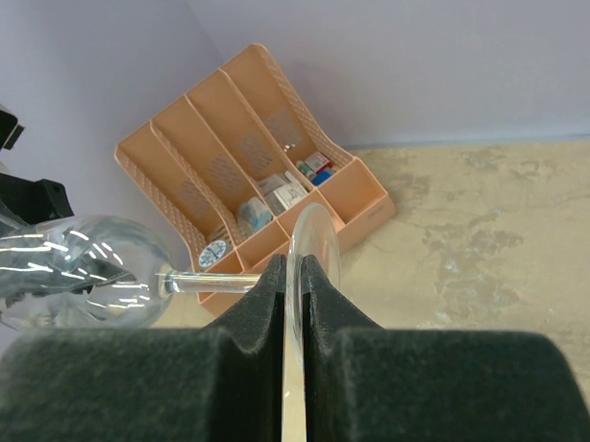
ok so the spot at [499, 299] and the orange file organizer at [243, 151], which one is further away from the camera in this shot
That's the orange file organizer at [243, 151].
The spot at [568, 303] is it farther from camera than the spot at [62, 159]? (yes/no)
No
Which one is more in the foreground, the spot at [340, 85] or the spot at [213, 304]?
The spot at [213, 304].
Estimate depth: the spot at [425, 7]. Answer in m. No need to be exact.
It's about 0.53 metres away.
How far does the orange file organizer at [243, 151] sit from the spot at [551, 192]? Answer in m. No need to be exact.
It's about 0.54 metres.
In the actual world, the spot at [425, 7] is how far from the spot at [568, 303]? Answer in m. No need to be exact.
About 0.43 metres, straight-line.
